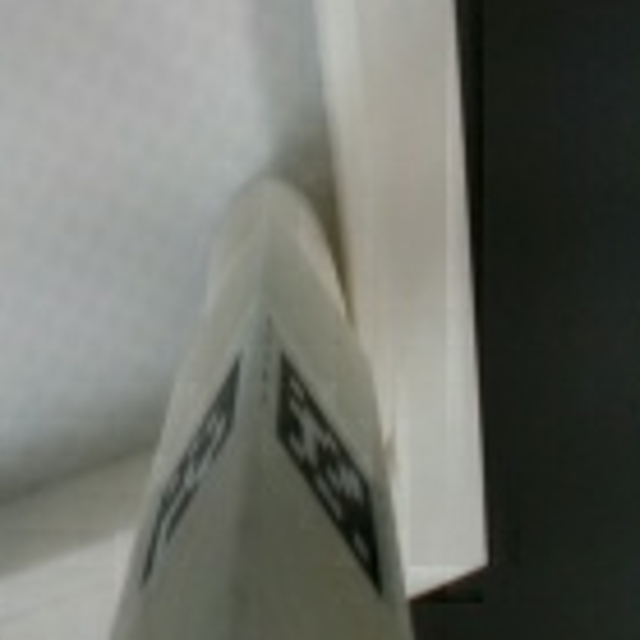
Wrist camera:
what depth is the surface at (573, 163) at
0.201 m
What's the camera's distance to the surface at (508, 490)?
0.219 m
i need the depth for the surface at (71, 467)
0.200 m
